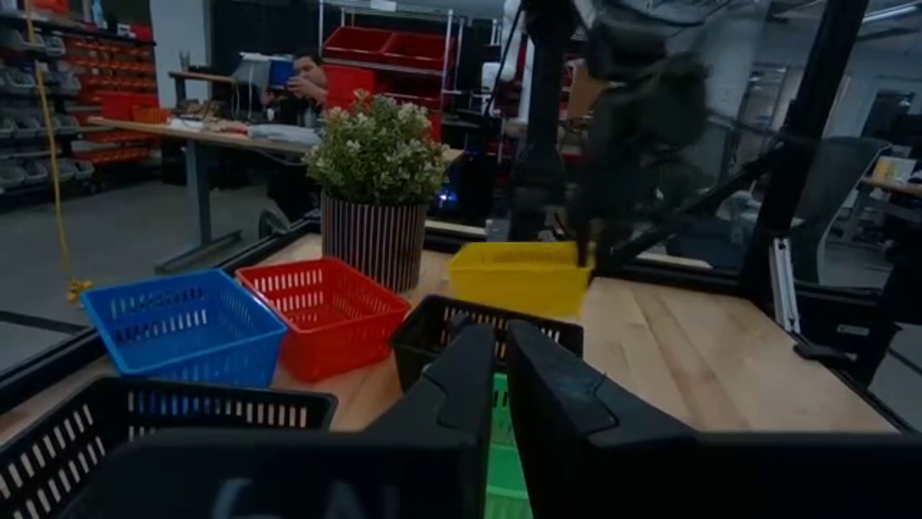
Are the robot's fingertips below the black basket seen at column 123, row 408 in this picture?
nope
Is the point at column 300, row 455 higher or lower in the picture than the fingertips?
lower
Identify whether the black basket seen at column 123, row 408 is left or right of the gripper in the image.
left
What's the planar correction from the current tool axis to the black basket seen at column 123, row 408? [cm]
22.8 cm to the left, 13.1 cm down
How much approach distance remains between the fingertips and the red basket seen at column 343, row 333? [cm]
27.6 cm
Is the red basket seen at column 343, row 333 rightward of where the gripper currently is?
nope
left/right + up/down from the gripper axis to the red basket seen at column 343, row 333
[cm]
12.0 cm to the left, 14.6 cm down
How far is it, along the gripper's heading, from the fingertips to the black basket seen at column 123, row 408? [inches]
5.8 in
